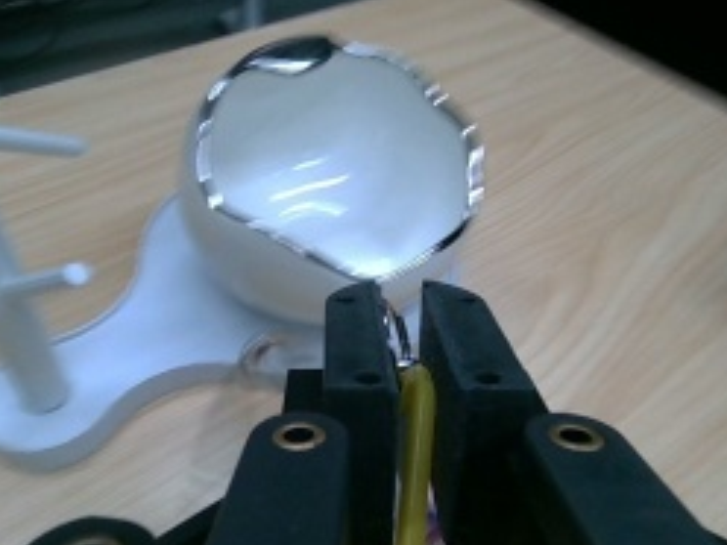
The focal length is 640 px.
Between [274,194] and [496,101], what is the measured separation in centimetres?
23.4

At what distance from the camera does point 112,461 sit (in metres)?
0.260

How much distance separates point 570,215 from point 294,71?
0.217 meters

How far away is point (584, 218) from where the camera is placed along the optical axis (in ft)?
1.336

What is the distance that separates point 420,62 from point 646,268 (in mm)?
252

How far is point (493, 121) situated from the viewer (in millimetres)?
474

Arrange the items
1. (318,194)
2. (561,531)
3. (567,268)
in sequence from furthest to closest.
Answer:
(567,268), (318,194), (561,531)

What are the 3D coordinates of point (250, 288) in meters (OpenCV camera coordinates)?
(-0.047, 0.007, 0.262)

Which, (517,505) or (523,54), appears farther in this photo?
(523,54)

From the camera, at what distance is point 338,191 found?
1.121 ft

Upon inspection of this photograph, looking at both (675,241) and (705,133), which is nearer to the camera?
(675,241)

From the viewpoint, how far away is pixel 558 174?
1.436 ft

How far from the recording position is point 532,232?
39.1 centimetres

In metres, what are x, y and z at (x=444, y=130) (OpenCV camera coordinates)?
(0.038, -0.068, 0.309)

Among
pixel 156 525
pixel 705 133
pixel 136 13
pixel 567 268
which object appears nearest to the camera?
pixel 156 525

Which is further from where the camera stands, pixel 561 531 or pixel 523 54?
pixel 523 54

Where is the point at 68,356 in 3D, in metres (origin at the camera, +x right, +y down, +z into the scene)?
(-0.132, 0.037, 0.278)

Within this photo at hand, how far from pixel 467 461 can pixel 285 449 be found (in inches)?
0.97

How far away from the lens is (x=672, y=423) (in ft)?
1.003

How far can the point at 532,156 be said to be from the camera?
44.9 centimetres

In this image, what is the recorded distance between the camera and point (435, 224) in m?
0.310

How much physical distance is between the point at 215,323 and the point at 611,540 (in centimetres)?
26.1

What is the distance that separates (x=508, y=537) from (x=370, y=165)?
0.911ft
